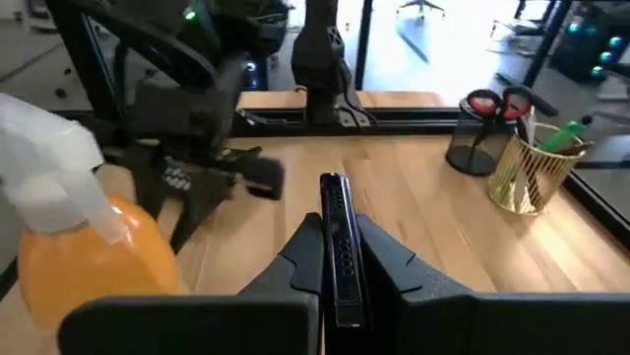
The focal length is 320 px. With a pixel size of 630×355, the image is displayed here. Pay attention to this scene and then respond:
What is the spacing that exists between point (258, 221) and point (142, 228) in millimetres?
228

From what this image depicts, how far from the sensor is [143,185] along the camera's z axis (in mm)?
277

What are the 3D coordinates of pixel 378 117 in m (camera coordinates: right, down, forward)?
(0.125, -0.115, 0.629)

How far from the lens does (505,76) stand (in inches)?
120.23

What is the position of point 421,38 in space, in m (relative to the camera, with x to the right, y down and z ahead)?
(1.310, -1.682, 3.882)

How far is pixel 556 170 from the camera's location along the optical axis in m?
0.41

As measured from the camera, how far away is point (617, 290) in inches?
14.07

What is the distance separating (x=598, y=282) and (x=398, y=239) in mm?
230

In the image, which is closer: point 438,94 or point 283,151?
point 283,151

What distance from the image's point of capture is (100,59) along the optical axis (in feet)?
1.56

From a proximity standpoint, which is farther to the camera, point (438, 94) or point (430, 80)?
point (430, 80)

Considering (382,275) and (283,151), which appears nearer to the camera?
(382,275)

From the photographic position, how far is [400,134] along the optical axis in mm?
601

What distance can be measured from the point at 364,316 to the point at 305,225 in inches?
1.27

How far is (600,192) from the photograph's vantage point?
18.22 inches

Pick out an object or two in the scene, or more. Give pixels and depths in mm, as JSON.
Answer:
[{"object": "phone", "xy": [339, 243], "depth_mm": 85}]

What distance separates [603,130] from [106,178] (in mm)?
3082

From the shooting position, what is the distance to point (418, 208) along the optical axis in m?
0.45
